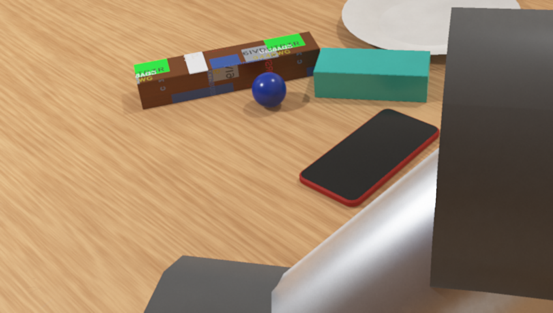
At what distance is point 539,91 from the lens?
204 millimetres

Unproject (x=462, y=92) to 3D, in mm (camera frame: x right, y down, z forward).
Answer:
(53, -18, 209)

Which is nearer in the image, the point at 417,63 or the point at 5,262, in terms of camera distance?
the point at 5,262

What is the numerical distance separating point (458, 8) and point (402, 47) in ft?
2.228

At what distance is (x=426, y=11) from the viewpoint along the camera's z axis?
3.263ft

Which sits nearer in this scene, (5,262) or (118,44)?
(5,262)

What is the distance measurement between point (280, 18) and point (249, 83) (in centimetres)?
18.4

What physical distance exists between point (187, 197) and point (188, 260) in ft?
1.344

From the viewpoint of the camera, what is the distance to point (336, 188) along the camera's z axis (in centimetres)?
70.6

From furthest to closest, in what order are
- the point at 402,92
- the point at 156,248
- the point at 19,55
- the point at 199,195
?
the point at 19,55, the point at 402,92, the point at 199,195, the point at 156,248

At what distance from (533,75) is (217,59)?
2.248ft

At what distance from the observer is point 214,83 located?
865 mm

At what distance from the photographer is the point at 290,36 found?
900mm

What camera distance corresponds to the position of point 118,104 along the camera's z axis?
2.877ft

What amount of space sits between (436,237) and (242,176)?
53.8 centimetres

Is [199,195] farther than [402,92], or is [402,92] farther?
[402,92]

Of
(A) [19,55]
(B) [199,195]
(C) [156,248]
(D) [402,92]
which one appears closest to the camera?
(C) [156,248]

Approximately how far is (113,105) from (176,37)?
0.569 ft

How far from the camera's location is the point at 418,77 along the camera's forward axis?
0.807 meters

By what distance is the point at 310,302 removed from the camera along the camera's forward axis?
0.268 meters

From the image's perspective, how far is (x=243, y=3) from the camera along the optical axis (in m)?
1.071

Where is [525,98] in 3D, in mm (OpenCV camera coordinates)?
(69, -16, 204)

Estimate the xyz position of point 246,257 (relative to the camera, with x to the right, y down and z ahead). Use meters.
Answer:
(-0.027, 0.090, 0.654)
